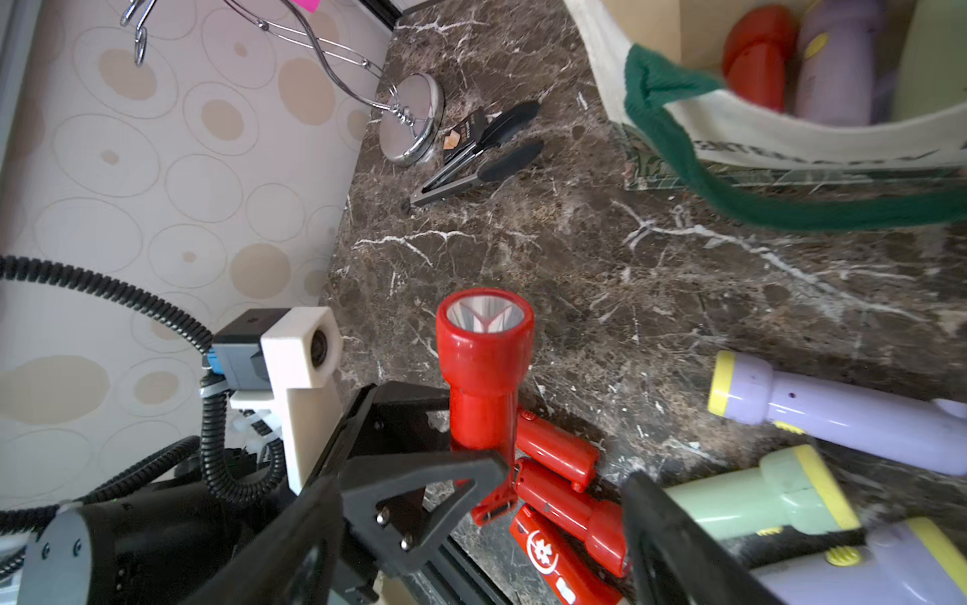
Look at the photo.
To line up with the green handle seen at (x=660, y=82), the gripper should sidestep right.
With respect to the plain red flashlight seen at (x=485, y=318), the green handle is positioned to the right in the frame.
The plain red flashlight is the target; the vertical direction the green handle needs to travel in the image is down.
